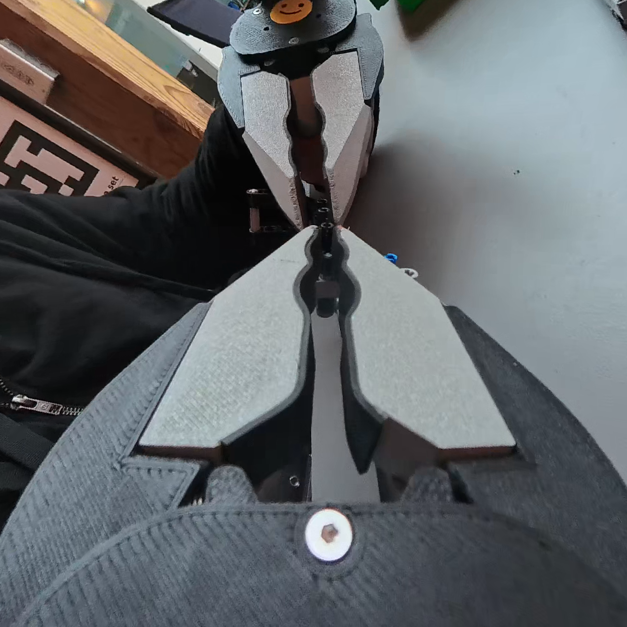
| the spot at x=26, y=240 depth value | 14.6 in |
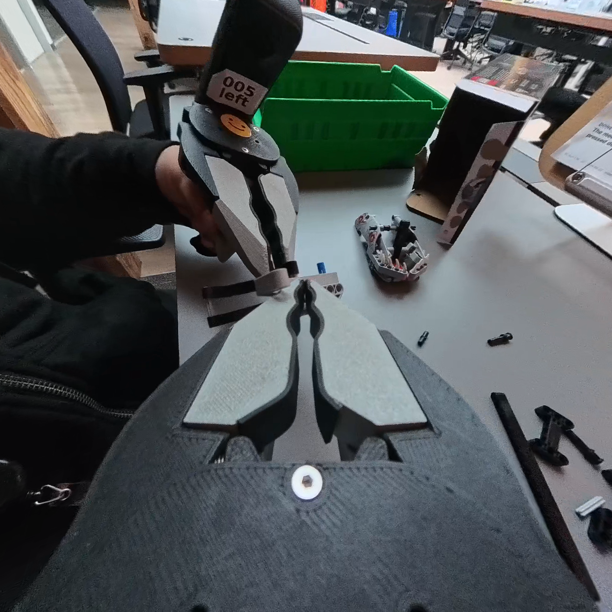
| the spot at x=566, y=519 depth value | 6.8 in |
